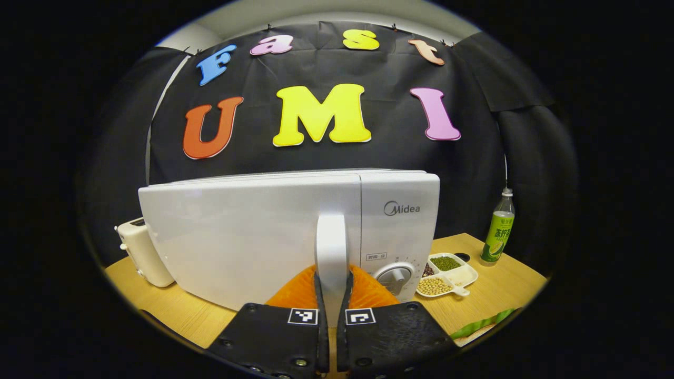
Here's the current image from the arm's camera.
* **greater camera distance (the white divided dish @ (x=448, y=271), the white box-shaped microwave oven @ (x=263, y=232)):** the white divided dish
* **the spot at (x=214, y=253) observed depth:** 13 centimetres
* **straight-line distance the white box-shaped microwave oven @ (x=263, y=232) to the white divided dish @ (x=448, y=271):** 36 centimetres
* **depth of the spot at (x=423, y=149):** 53 centimetres
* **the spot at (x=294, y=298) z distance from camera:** 8 centimetres
